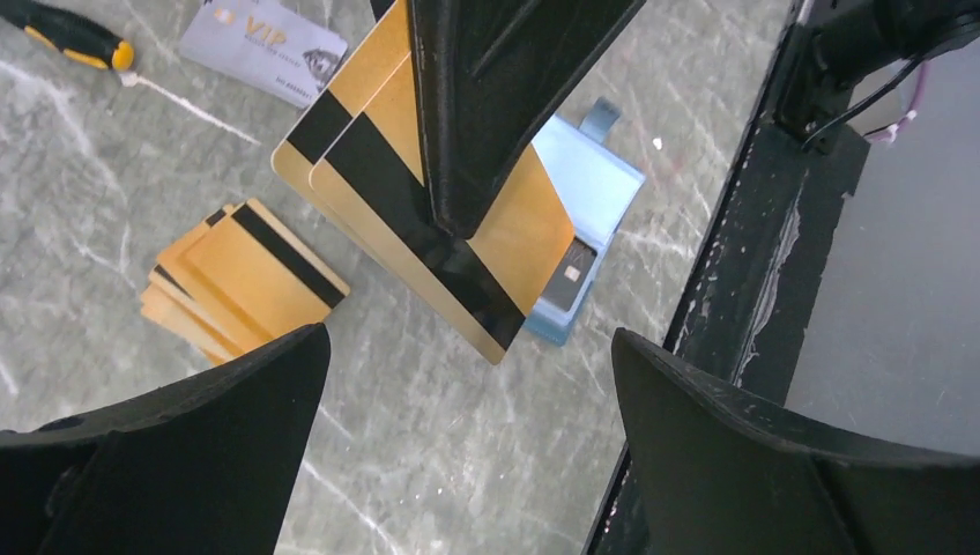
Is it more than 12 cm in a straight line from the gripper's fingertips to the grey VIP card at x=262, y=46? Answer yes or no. Yes.
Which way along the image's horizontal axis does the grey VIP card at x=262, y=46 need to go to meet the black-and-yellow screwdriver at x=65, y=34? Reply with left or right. Left.
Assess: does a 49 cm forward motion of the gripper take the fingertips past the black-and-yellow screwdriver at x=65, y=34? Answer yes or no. Yes.
